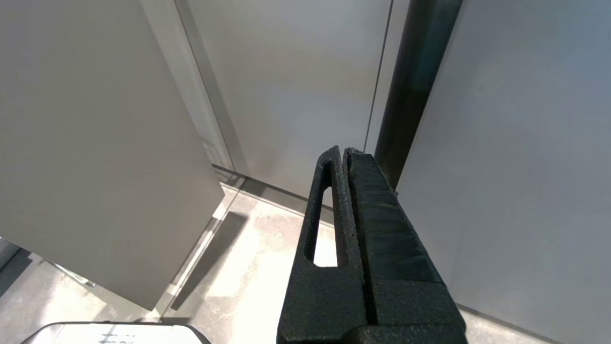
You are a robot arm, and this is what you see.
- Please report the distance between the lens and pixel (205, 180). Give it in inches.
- 29.2 in
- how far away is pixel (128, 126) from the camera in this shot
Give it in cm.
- 49.3 cm
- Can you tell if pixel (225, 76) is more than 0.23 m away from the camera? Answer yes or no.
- yes
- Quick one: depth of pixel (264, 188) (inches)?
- 35.6 in
